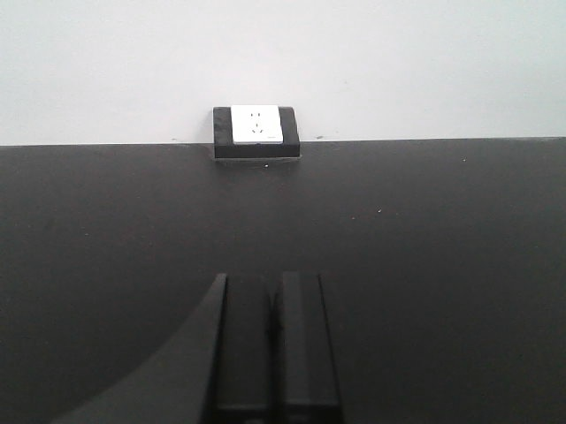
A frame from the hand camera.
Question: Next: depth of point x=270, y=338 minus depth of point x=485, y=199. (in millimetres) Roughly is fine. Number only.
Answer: -519

